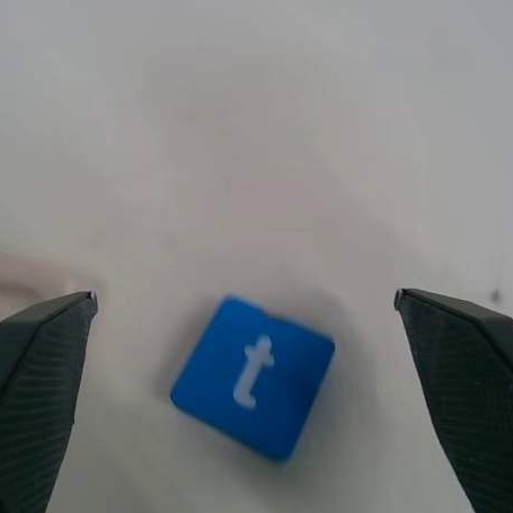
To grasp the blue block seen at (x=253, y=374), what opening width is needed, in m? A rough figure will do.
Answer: 0.03 m
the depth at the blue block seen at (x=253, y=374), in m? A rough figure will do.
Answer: 0.11 m
